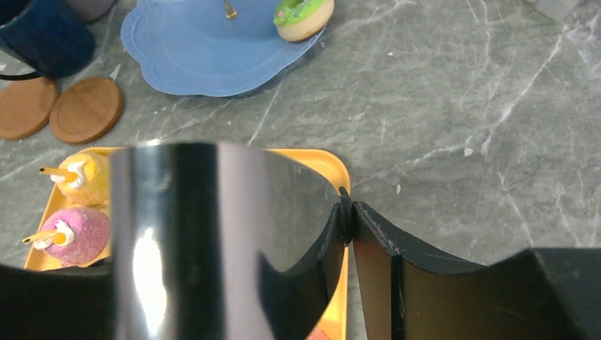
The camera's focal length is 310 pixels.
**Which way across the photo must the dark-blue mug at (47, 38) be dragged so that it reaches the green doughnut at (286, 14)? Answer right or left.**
right

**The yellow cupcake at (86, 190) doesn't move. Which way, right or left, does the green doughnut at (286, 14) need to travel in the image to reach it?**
left

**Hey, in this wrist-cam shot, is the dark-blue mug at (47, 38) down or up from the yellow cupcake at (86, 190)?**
up

